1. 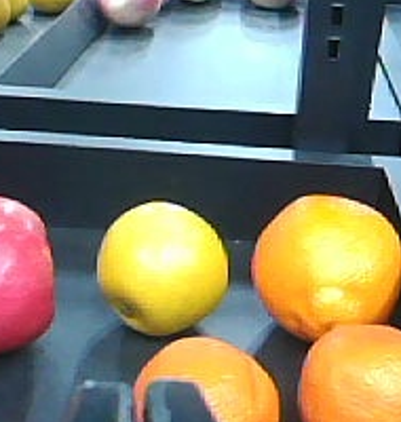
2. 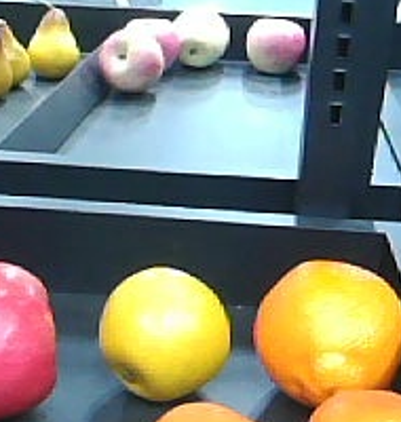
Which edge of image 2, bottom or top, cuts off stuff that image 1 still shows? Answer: bottom
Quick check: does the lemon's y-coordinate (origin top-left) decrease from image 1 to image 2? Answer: no
